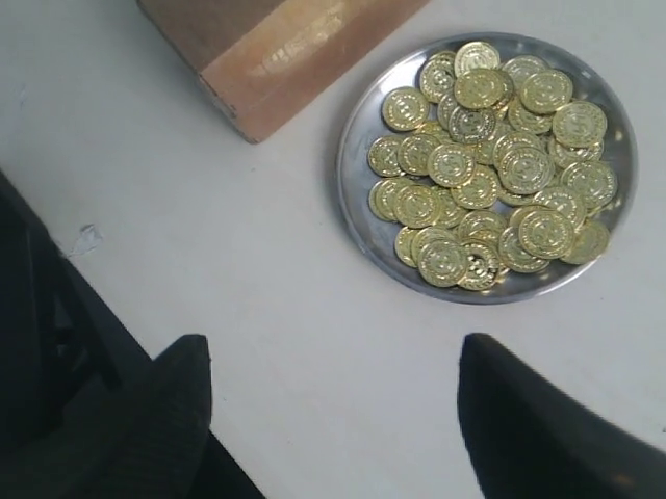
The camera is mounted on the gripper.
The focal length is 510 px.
In this picture, the box near column 264, row 56 is left of the gripper or right?
Answer:
Left.
Determine whether the gripper is lined up with the plate near column 373, row 234 to a tolerance of 1.8 inches. Reply YES or NO.
Answer:
NO.
the depth at the box near column 264, row 56?
Answer:
About 13.8 inches.
How far does the hand need to go straight ahead to be even with the plate near column 373, row 234?
Answer:
About 9.8 inches.
